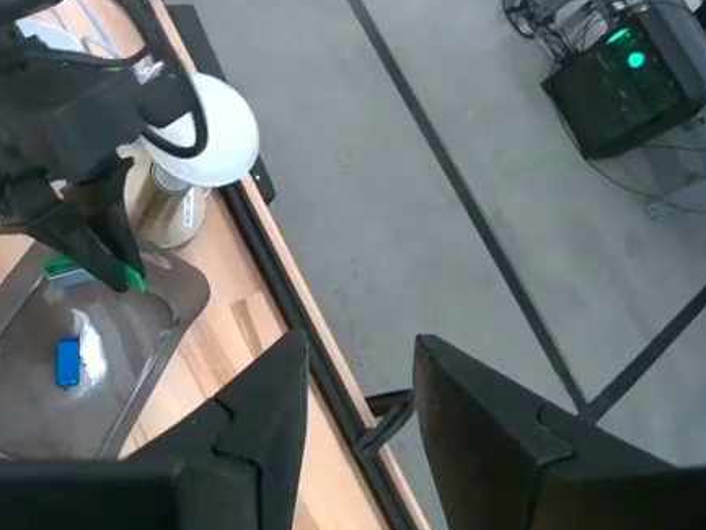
**What depth does the camera see the spot at pixel (428,320) at?**
1.86 m

**Can you see whether the metal cylinder at (162,204) or the blue stapler at (69,359) is farther from the camera?**
The metal cylinder

**What depth would a depth sensor at the camera report for the grey tray at (4,395)?**
0.40 m

